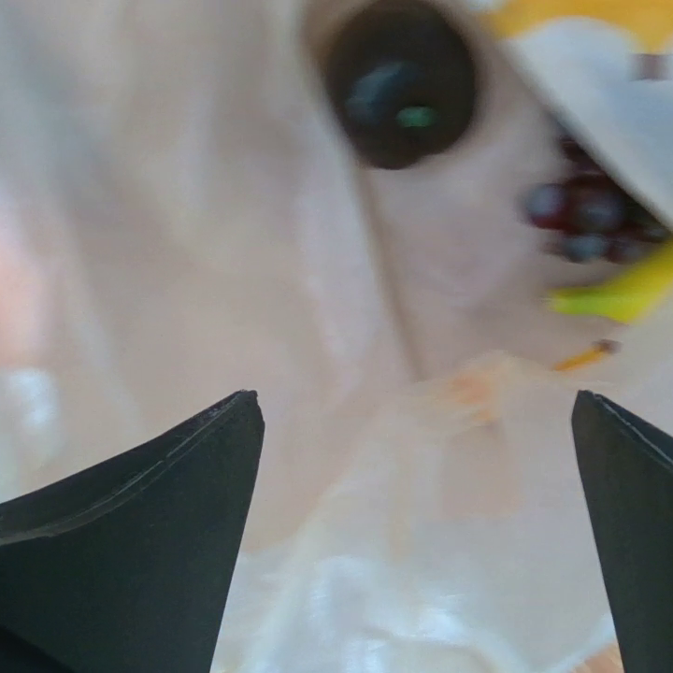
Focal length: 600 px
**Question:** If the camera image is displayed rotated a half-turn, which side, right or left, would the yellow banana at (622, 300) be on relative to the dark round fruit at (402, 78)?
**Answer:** Left.

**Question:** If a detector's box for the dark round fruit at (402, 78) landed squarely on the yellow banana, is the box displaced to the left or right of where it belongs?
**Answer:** Right.

